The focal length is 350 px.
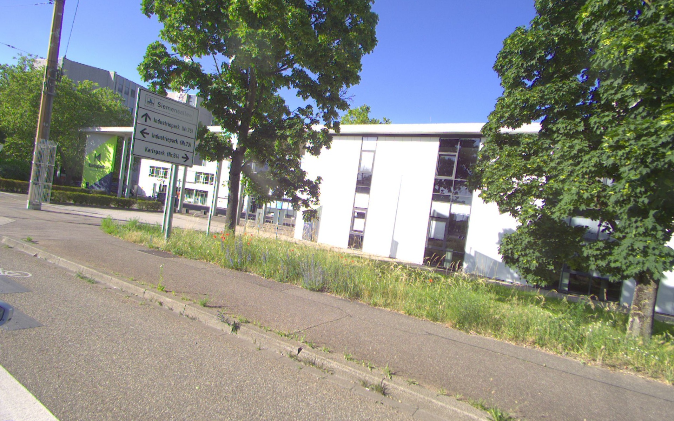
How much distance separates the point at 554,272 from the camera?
309 inches

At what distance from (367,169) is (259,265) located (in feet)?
54.1

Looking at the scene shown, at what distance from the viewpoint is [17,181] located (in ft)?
108

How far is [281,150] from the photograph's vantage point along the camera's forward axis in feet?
47.0

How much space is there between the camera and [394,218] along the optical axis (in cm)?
2243

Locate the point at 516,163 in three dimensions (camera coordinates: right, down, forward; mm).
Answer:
(4407, -1346, 8562)

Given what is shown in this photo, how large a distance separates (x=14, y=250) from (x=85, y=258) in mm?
2205

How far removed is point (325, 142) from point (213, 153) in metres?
4.83

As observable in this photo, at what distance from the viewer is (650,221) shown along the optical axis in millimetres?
5454

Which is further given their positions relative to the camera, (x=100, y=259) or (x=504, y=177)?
(x=504, y=177)

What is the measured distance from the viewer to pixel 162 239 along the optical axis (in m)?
13.3

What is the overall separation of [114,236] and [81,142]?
147 ft

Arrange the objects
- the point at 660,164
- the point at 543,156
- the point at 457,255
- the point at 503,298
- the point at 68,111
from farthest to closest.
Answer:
the point at 68,111 → the point at 457,255 → the point at 503,298 → the point at 543,156 → the point at 660,164

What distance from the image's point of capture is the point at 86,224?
47.2ft

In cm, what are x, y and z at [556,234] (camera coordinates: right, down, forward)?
(542, 36, 861)

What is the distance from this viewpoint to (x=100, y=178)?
145ft

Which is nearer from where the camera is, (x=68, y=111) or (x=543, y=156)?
(x=543, y=156)

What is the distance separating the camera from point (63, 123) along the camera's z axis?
46288mm

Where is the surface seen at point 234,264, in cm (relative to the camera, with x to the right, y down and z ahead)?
(-245, 101, 819)

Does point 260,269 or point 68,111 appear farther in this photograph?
point 68,111

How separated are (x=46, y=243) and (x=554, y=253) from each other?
1237 cm

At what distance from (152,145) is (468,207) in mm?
16475

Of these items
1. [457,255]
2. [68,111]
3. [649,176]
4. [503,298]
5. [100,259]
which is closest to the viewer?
[649,176]
